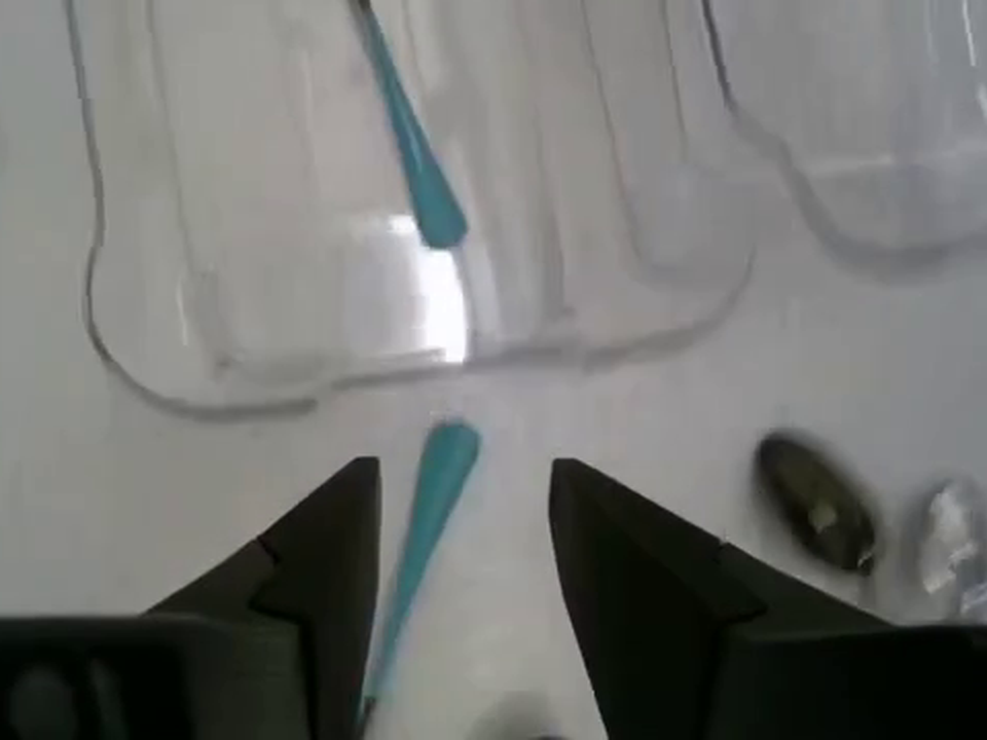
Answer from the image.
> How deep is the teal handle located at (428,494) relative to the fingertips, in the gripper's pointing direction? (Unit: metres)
0.14 m
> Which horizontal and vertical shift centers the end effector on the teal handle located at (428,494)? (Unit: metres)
0.00 m to the left, 0.09 m down
